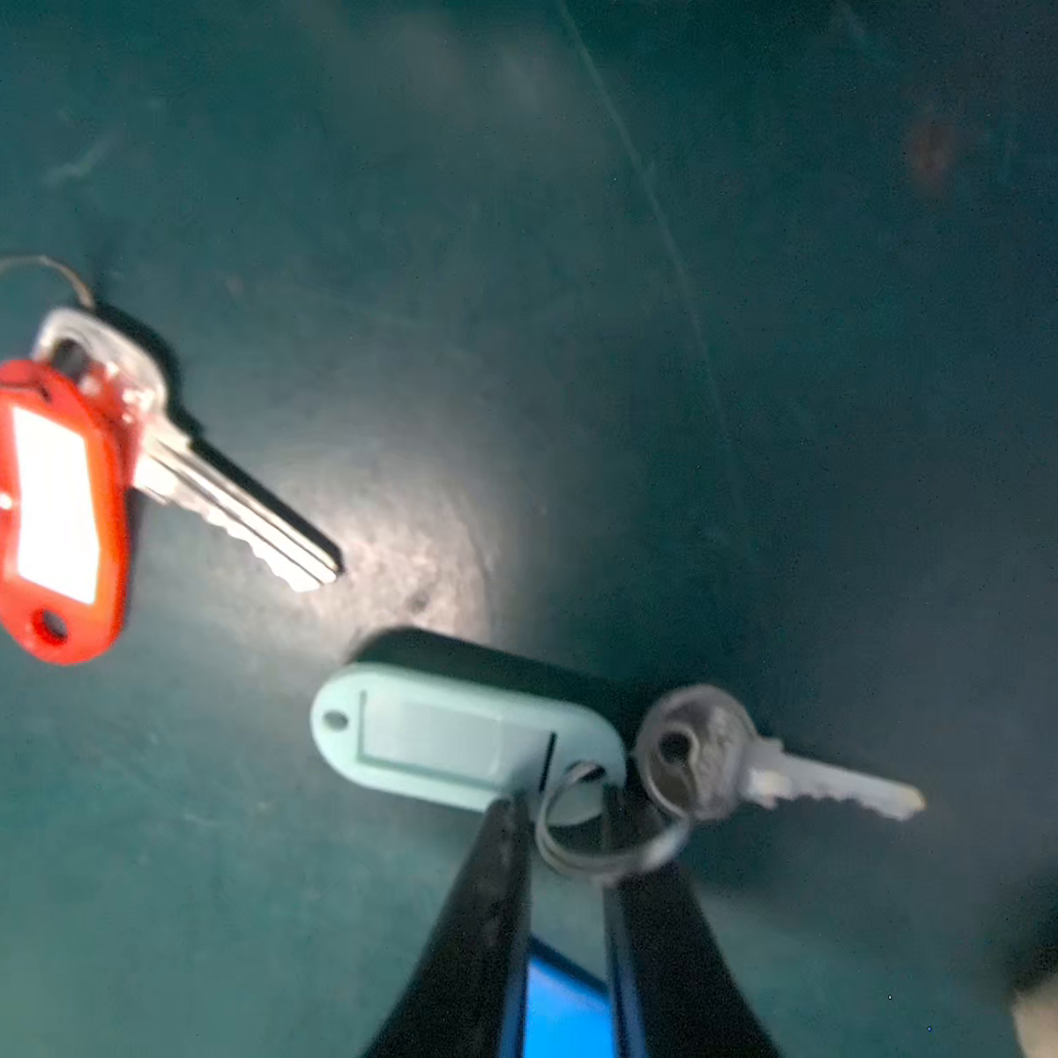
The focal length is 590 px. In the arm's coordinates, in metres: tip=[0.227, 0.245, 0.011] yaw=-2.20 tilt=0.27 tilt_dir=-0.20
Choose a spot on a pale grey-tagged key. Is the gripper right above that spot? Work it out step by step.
Pale grey-tagged key: at (459, 741)
Going straight down, the gripper lands at: (573, 855)
Error right in the picture: about -0.018 m
Error up in the picture: about 0.018 m
Picture right, in the arm's axes = (cos(yaw), sin(yaw)) = (cos(-2.20), sin(-2.20)) = (-0.589, -0.808)
Picture up, in the arm's axes = (-sin(yaw), cos(yaw)) = (0.808, -0.589)
Move = error right * picture right + error up * picture up = -0.018 * (-0.589, -0.808) + 0.018 * (0.808, -0.589) = (0.025, 0.004) m
Target = tip + move = (0.227, 0.245) + (0.025, 0.004) = (0.252, 0.249) m
Length of the move = sqrt(0.025^2 + 0.004^2) = 0.025 m
Lined up (within 0.02 m)? 0.025 >= 0.02, so no
